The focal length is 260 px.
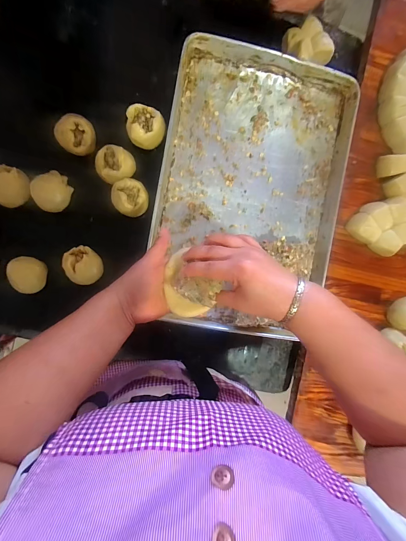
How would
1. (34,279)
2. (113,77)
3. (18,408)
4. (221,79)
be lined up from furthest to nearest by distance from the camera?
(113,77) > (221,79) > (34,279) > (18,408)

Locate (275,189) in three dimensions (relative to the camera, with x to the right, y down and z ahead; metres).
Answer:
(0.175, -0.194, 0.622)

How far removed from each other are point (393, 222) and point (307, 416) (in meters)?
0.486

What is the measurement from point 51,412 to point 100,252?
0.545 meters

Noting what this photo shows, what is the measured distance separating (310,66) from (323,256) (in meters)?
0.420

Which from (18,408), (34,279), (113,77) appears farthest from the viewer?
(113,77)

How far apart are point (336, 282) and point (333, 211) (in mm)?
166

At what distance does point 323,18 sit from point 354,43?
101 mm

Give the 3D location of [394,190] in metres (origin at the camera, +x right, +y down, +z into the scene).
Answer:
(0.447, -0.187, 0.605)

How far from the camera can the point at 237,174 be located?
0.604 meters

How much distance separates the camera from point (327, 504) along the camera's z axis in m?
0.190

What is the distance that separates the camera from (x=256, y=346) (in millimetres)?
625

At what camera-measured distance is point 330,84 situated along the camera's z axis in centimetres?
60.3

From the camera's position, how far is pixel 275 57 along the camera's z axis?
568mm

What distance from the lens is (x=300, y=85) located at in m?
0.604

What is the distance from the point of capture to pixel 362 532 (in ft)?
0.601

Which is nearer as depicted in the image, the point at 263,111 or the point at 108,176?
the point at 108,176

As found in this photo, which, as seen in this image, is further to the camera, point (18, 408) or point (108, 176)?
point (108, 176)

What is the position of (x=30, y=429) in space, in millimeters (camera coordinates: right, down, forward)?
(-175, 162, 263)

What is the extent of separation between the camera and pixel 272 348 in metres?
0.644

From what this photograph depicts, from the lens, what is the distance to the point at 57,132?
20.28 inches

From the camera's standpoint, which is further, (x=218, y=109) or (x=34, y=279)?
(x=218, y=109)

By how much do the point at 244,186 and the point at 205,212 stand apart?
0.372 feet
